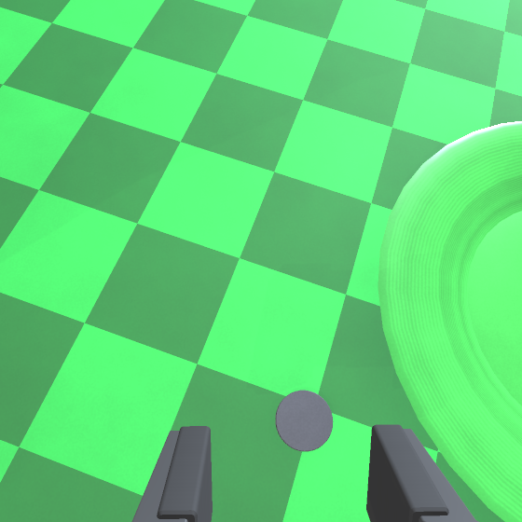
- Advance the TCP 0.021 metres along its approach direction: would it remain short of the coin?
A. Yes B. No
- A. Yes
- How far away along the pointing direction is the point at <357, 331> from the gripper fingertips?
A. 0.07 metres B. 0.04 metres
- A. 0.07 metres
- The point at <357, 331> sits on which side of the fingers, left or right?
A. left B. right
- B. right
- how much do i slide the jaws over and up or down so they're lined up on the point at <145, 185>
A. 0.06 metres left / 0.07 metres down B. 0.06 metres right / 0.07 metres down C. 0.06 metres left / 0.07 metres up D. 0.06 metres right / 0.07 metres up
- C. 0.06 metres left / 0.07 metres up
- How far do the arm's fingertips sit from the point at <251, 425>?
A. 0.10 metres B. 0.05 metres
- B. 0.05 metres
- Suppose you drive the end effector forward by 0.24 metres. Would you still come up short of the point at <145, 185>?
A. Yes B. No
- B. No
